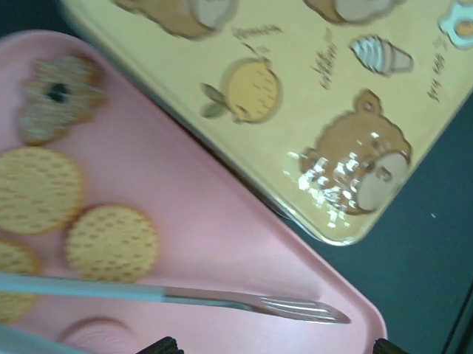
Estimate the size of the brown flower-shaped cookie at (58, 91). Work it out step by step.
True size: about 4.1 cm
Edge pixels: (55, 59), (64, 134)
Size in pixels = sqrt((64 - 55)^2 + (134 - 59)^2) = 76 px
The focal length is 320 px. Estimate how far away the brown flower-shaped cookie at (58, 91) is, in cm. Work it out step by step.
Distance from the camera = focal length * true size / size in pixels = 320 * 4.1 / 76 = 17.3 cm
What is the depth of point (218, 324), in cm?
20.3
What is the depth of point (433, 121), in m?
0.181
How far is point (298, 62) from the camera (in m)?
0.160
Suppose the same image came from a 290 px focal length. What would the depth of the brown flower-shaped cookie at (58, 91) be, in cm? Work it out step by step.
Distance from the camera = focal length * true size / size in pixels = 290 * 4.1 / 76 = 15.6 cm
